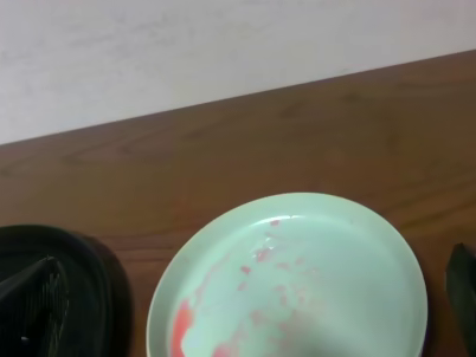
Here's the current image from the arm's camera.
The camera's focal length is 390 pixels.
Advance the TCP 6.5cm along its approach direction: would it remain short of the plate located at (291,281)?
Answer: yes
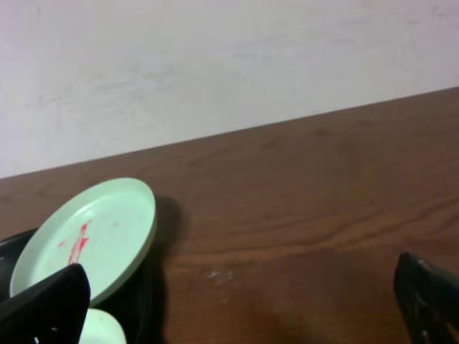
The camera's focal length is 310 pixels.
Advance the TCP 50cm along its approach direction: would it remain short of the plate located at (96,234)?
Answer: no
